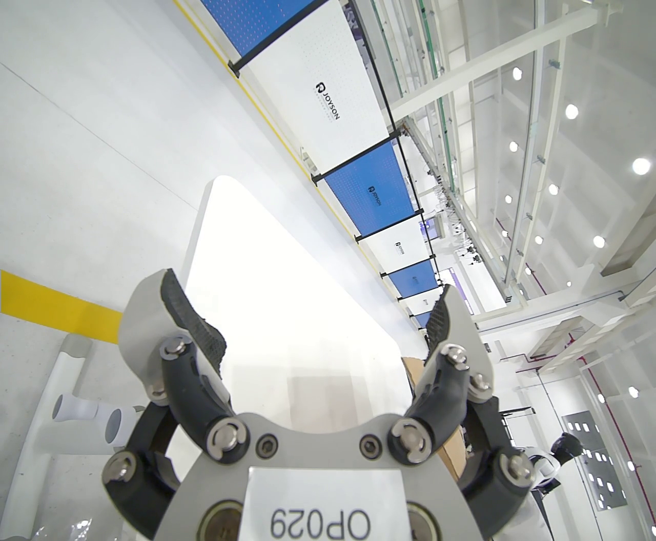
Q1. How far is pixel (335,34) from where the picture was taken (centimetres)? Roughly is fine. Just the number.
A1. 191

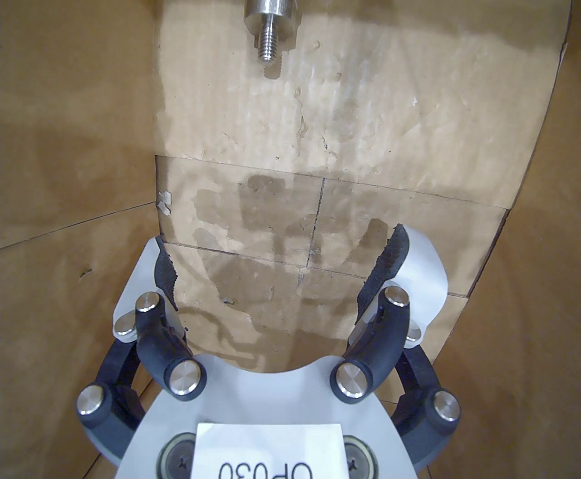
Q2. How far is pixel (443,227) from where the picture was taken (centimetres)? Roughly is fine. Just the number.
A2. 42

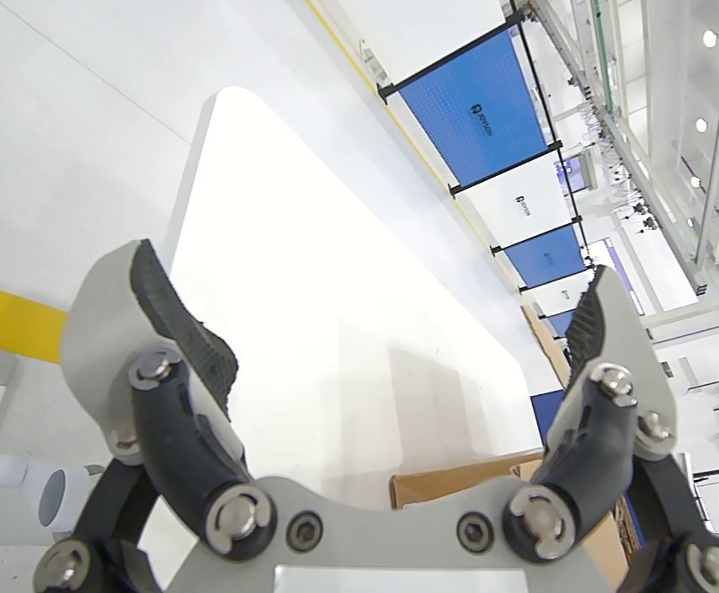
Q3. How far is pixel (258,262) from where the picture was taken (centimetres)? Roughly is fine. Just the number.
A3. 28

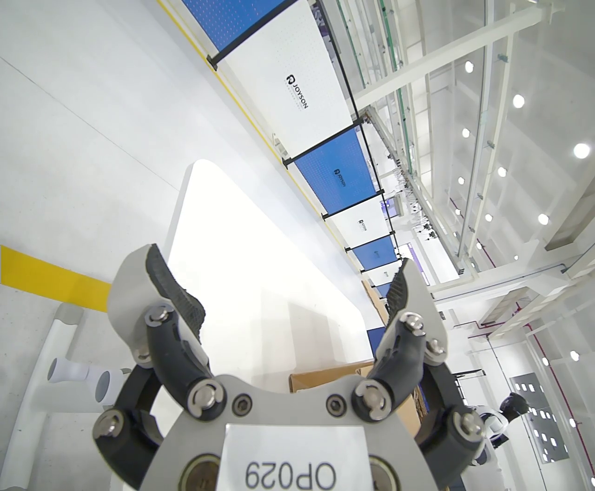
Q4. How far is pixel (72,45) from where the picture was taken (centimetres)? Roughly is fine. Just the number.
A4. 85

